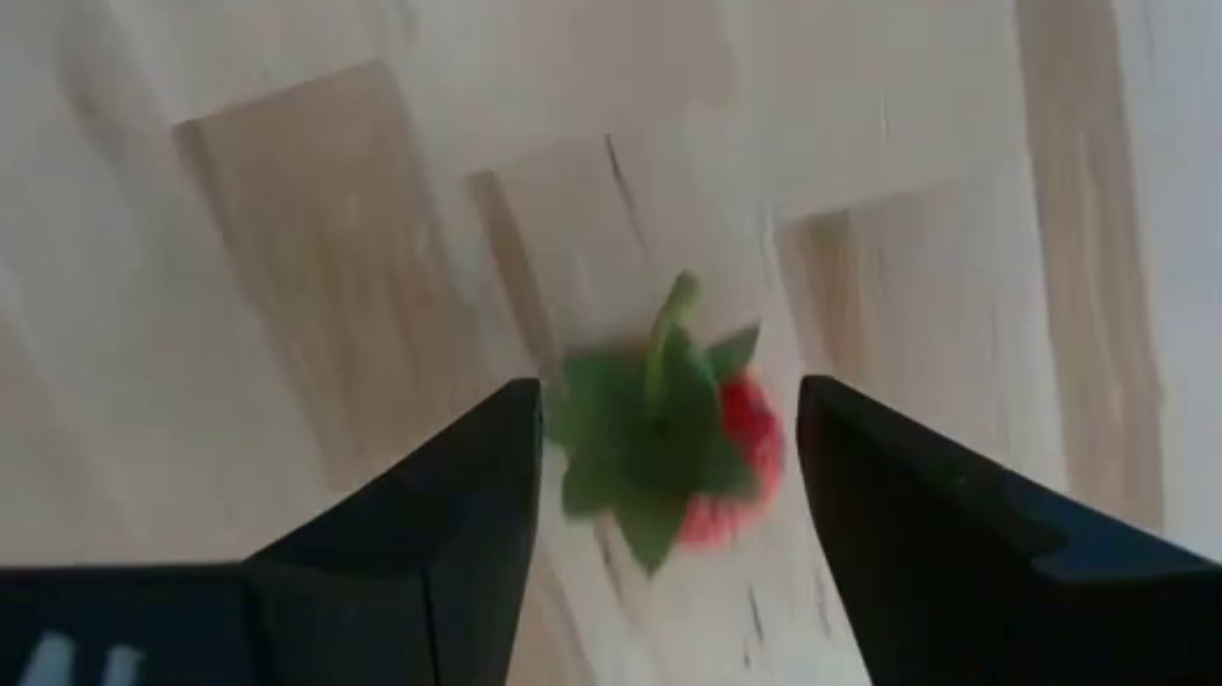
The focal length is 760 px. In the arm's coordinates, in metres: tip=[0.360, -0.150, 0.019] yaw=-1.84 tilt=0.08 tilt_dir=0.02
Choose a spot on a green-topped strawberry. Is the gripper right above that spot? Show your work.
Green-topped strawberry: pixel (668, 450)
Spot straight below the gripper: (672, 357)
Error right in the picture: about 0.000 m
Error up in the picture: about -0.014 m
Picture right, in the arm's axes = (cos(yaw), sin(yaw)) = (cos(-1.84), sin(-1.84)) = (-0.266, -0.964)
Picture up, in the arm's axes = (-sin(yaw), cos(yaw)) = (0.964, -0.266)
Move = error right * picture right + error up * picture up = 0.000 * (-0.266, -0.964) + (-0.014) * (0.964, -0.266) = (-0.013, 0.004) m
Goal = tip + move = (0.360, -0.150) + (-0.013, 0.004) = (0.347, -0.146) m
Length of the move = sqrt((-0.013)^2 + 0.004^2) = 0.014 m
Lined up (within 0.02 m)? 0.014 < 0.02, so yes
